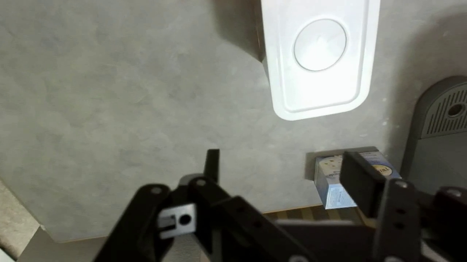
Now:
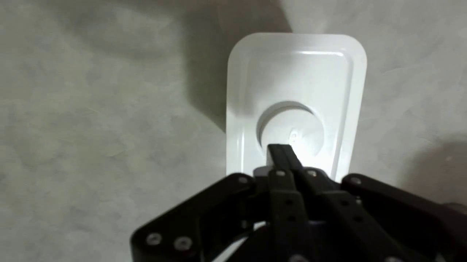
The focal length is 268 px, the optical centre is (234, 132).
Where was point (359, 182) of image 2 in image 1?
on the gripper
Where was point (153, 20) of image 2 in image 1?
out of view
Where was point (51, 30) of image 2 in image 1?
[51, 0]
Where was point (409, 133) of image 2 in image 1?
[402, 17]
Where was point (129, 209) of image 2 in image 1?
[166, 142]
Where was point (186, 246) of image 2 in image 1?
on the gripper
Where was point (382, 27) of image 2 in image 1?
out of view
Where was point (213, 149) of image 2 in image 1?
[221, 76]
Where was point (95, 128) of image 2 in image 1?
[118, 81]
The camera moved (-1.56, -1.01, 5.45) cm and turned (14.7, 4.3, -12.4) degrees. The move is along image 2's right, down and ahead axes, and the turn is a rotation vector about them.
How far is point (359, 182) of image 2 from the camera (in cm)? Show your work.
Match in image 1: it moves with the camera, so can't triangulate
Depth by eye ≈ 11.9 cm
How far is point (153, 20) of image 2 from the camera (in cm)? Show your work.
Match in image 1: out of view, so can't triangulate
Depth by eye ≈ 33.8 cm
